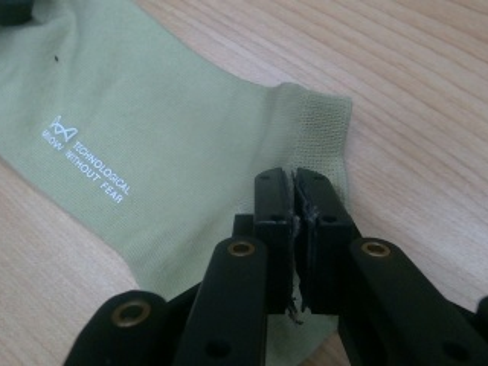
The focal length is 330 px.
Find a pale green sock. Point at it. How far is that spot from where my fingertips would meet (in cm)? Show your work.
Where the fingertips would meet: pixel (281, 202), depth ≈ 11.2 cm
Pale green sock: pixel (138, 133), depth ≈ 12.3 cm
Forward = object depth - fingertip depth = 12.3 - 11.2 = 1.1 cm
Right of the fingertips ≈ -5.3 cm
Down from the fingertips ≈ -2.5 cm
Distance = √(forward² + right² + down²) = √(1.1² + (-5.3)² + (-2.5)²) = 6.0 cm
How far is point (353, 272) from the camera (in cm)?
6.9
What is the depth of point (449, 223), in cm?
11.1
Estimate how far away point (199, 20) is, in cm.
13.9
